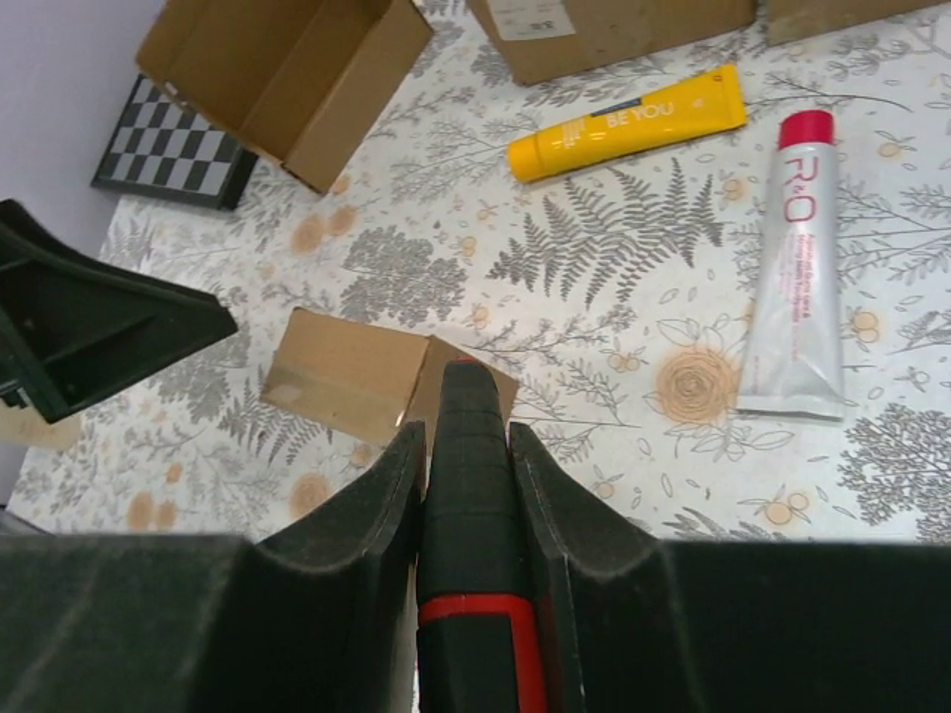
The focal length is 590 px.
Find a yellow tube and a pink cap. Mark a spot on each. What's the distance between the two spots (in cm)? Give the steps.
Yellow tube: at (702, 104), depth ≈ 35.6 cm
Pink cap: at (807, 127), depth ≈ 30.3 cm
Difference in the image plane ≈ 4.9 cm
Depth difference = 35.6 - 30.3 = 5.3 cm
Total distance = sqrt(difference in the image plane^2 + depth difference^2) = sqrt(4.9^2 + 5.3^2) = 7.2 cm
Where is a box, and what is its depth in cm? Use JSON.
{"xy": [294, 77], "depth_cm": 54.6}
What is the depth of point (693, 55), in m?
0.382
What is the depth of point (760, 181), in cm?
33.8
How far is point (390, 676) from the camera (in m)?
0.081
